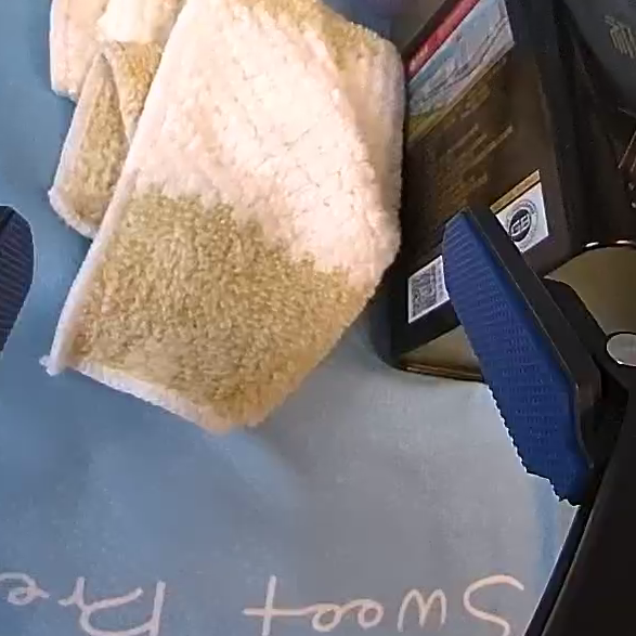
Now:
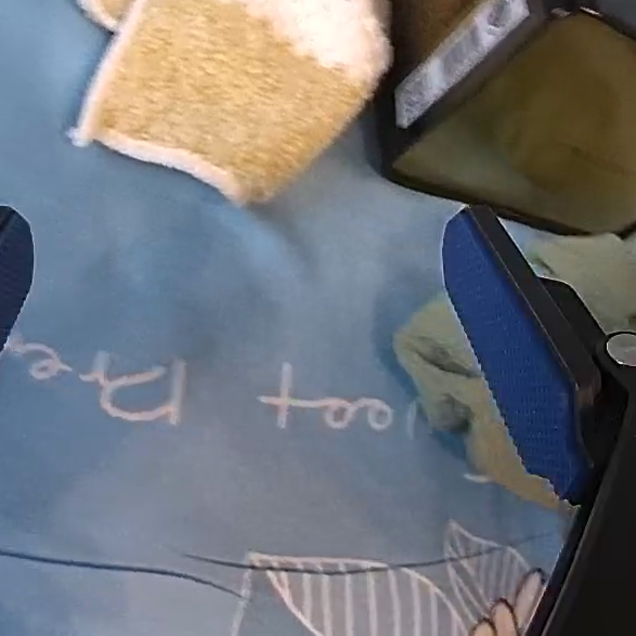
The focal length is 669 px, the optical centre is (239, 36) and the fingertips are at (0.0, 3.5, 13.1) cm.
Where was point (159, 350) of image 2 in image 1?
[141, 572]
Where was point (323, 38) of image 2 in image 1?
[321, 237]
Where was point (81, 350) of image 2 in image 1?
[60, 577]
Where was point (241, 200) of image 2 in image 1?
[224, 432]
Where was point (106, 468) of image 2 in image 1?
out of view
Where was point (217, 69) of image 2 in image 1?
[198, 289]
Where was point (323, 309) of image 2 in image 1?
[314, 518]
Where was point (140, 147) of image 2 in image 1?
[116, 377]
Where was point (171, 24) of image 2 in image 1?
[148, 236]
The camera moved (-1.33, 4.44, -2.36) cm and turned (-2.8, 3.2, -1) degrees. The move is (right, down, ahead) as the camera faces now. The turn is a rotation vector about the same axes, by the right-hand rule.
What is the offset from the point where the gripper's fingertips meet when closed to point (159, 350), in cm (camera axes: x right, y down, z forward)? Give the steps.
Match in image 1: (141, 572)
Lens distortion: too large to triangulate
Depth ≈ 14.5 cm
Right of the camera ≈ -1.9 cm
Down from the camera ≈ 7.4 cm
From the fingertips = (right, down, depth) - fingertips = (-1.9, 7.4, 14.5) - (0.0, 3.5, 13.1) = (-1.9, 3.9, 1.4) cm
Between the fingers? no
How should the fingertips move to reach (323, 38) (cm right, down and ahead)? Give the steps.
Match in image 1: (321, 237)
Lens distortion: small
With the camera's turn undone = (321, 237) rotated by (2.8, -3.2, 1) degrees = (279, 202)
Shift in y = 202 - 38 = 164 px
Pixels from centre = 202 - 36 = 166 px
Depth = (focal length * move down - pixels from centre * move ahead) / shift = (669 * 4.44 - 166 * (-2.36)) / 164 = (2970.36 - (-391.76)) / 164 = 3362.12 / 164 = 20.5 cm
Right of the camera = (x - centre x) * depth / focal length = (323 - 239) * 20.5 / 669 = 2.6 cm
Down from the camera = (y - centre y) * depth / focal length = (38 - 36) * 20.5 / 669 = 0.1 cm
From the fingertips = (right, down, depth) - fingertips = (2.6, 0.1, 20.5) - (0.0, 3.5, 13.1) = (2.6, -3.4, 7.4) cm
Between the fingers? no
